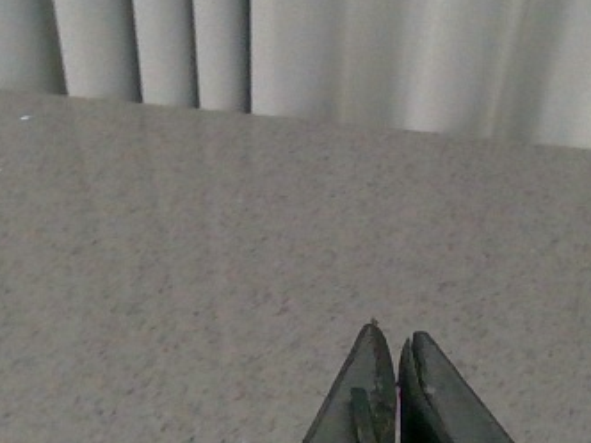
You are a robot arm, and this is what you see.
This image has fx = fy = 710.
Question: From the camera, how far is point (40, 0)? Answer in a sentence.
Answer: The camera is separated from point (40, 0) by 62.2 cm.

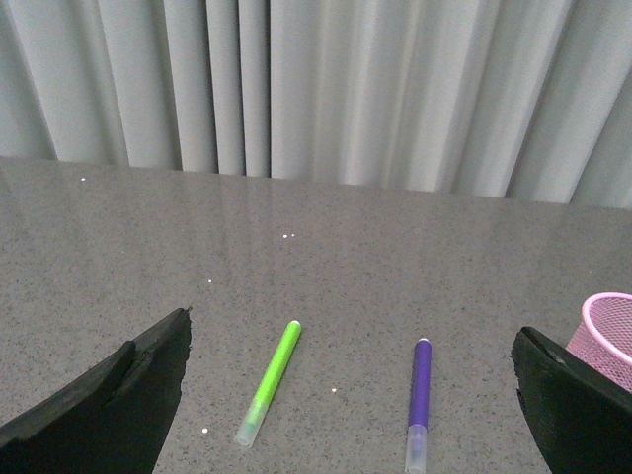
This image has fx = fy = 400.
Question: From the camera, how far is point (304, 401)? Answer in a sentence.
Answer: The camera is separated from point (304, 401) by 34.0 cm.

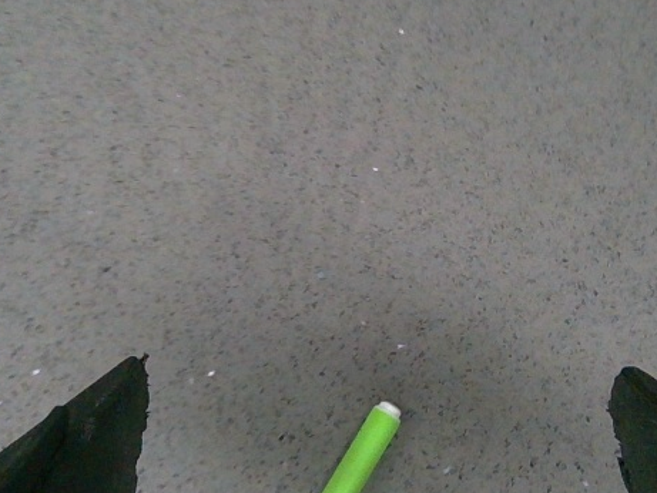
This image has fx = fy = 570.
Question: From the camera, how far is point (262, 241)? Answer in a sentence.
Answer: The camera is separated from point (262, 241) by 33.4 cm.

